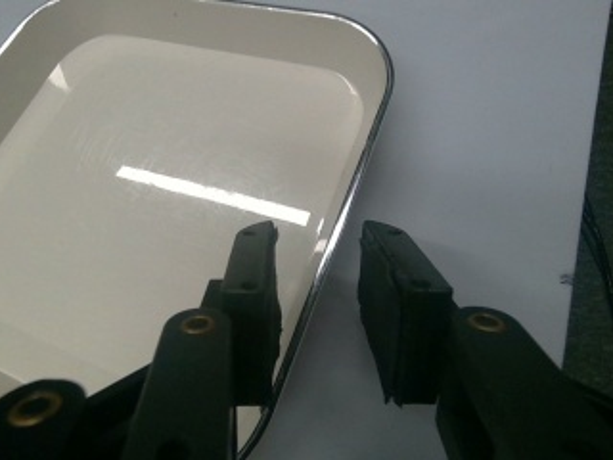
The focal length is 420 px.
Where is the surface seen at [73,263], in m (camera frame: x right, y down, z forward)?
(-0.079, 0.011, 0.137)

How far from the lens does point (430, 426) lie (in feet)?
0.355

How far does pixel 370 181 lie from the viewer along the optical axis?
13.8 cm

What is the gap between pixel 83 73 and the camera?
0.173 metres

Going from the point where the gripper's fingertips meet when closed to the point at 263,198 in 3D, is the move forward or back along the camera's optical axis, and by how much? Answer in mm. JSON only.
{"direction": "forward", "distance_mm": 26}

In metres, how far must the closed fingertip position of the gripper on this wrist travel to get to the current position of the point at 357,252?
0.021

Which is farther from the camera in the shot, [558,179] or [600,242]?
[600,242]

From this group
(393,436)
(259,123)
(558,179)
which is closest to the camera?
(393,436)

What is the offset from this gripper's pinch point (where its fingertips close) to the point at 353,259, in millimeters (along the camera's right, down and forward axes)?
(12, 3, 16)

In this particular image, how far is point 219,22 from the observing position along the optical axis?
6.24 inches

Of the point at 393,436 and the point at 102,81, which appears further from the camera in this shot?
the point at 102,81

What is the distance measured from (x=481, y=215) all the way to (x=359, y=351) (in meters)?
0.055

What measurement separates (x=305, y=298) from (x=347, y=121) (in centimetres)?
6.7

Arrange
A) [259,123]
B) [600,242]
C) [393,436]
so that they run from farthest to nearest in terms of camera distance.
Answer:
[600,242] → [259,123] → [393,436]

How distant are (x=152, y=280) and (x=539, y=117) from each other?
5.37 inches

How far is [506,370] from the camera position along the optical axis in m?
0.059

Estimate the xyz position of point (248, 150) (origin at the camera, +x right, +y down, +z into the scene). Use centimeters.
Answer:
(-2.1, -2.8, 14.7)

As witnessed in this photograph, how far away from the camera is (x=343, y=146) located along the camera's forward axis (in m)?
0.143

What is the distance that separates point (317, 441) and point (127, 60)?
6.43 inches

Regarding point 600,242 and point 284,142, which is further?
point 600,242

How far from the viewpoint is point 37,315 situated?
0.131 m

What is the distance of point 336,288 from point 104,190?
0.091 m

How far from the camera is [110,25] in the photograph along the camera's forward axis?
179 millimetres

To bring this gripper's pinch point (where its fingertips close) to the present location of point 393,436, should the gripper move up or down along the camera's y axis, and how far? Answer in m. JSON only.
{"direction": "down", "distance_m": 0.047}

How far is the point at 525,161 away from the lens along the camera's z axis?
0.439 feet

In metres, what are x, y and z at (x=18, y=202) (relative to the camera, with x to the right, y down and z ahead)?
(-0.109, -0.010, 0.150)

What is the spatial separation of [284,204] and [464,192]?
2.23 inches
